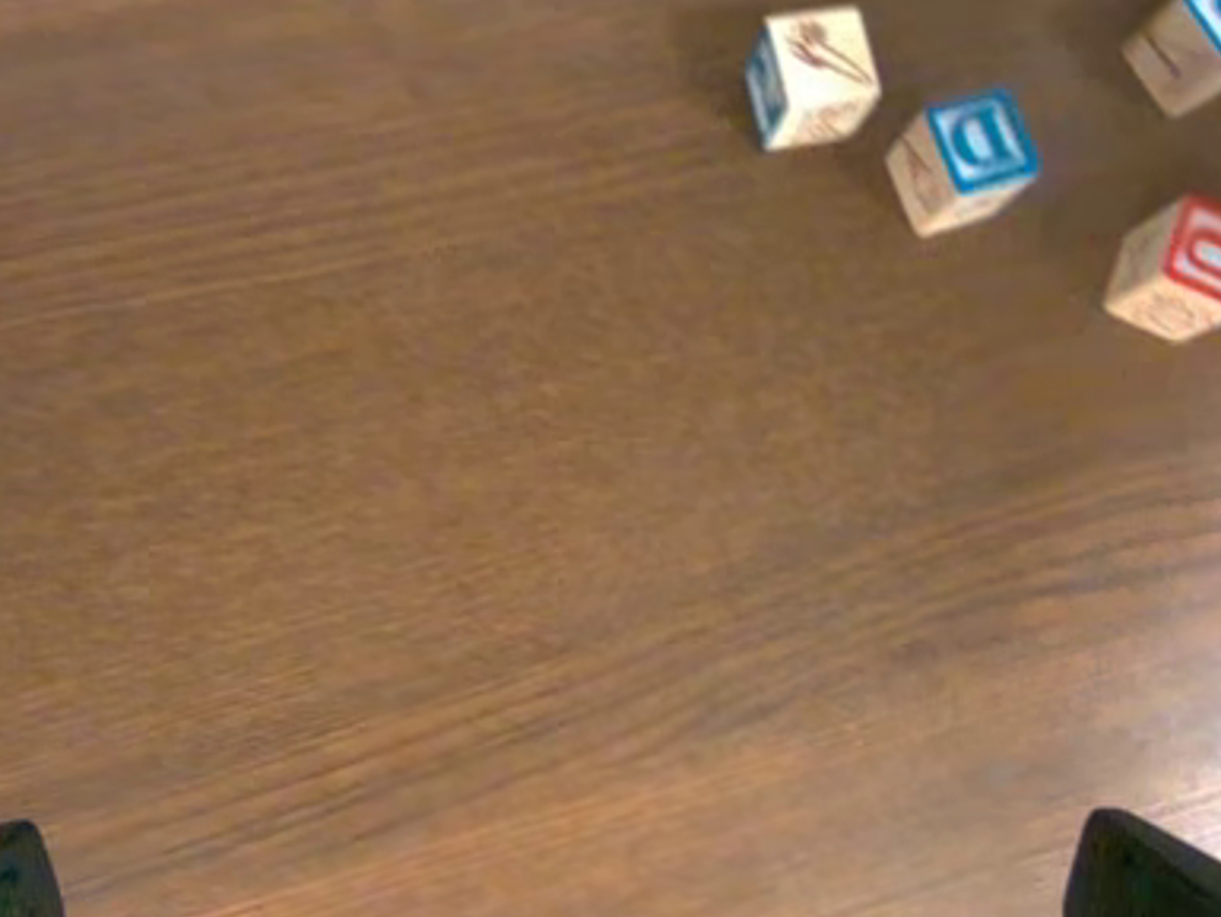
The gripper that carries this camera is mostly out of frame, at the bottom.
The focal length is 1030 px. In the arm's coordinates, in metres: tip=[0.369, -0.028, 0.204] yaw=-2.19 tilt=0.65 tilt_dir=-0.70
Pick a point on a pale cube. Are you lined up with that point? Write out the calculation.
Pale cube: at (810, 74)
Where the gripper would land if it went straight down: (519, 759)
Error right in the image ≈ 0.083 m
Error up in the image ≈ 0.207 m
Image right, in the arm's axes = (cos(yaw), sin(yaw)) = (cos(-2.19), sin(-2.19)) = (-0.580, -0.814)
Image up, in the arm's axes = (-sin(yaw), cos(yaw)) = (0.814, -0.580)
Move = error right · image right + error up · image up = 0.083 · (-0.580, -0.814) + 0.207 · (0.814, -0.580) = (0.120, -0.188) m
Goal = tip + move = (0.369, -0.028) + (0.120, -0.188) = (0.489, -0.216) m
Length of the move = √(0.120² + (-0.188)²) = 0.223 m
Lined up (within 0.02 m)? 0.223 ≥ 0.02, so no
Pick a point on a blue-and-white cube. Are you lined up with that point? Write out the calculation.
Blue-and-white cube: at (965, 157)
Where the gripper would land if it went straight down: (519, 759)
Error right in the image ≈ 0.132 m
Error up in the image ≈ 0.182 m
Image right, in the arm's axes = (cos(yaw), sin(yaw)) = (cos(-2.19), sin(-2.19)) = (-0.580, -0.814)
Image up, in the arm's axes = (-sin(yaw), cos(yaw)) = (0.814, -0.580)
Move = error right · image right + error up · image up = 0.132 · (-0.580, -0.814) + 0.182 · (0.814, -0.580) = (0.072, -0.213) m
Goal = tip + move = (0.369, -0.028) + (0.072, -0.213) = (0.441, -0.241) m
Length of the move = √(0.072² + (-0.213)²) = 0.225 m
Lined up (within 0.02 m)? 0.225 ≥ 0.02, so no
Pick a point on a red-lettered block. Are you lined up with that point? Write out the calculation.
Red-lettered block: at (1190, 255)
Where the gripper would land if it went straight down: (519, 759)
Error right in the image ≈ 0.203 m
Error up in the image ≈ 0.155 m
Image right, in the arm's axes = (cos(yaw), sin(yaw)) = (cos(-2.19), sin(-2.19)) = (-0.580, -0.814)
Image up, in the arm's axes = (-sin(yaw), cos(yaw)) = (0.814, -0.580)
Move = error right · image right + error up · image up = 0.203 · (-0.580, -0.814) + 0.155 · (0.814, -0.580) = (0.008, -0.255) m
Goal = tip + move = (0.369, -0.028) + (0.008, -0.255) = (0.377, -0.283) m
Length of the move = √(0.008² + (-0.255)²) = 0.255 m
Lined up (within 0.02 m)? 0.255 ≥ 0.02, so no
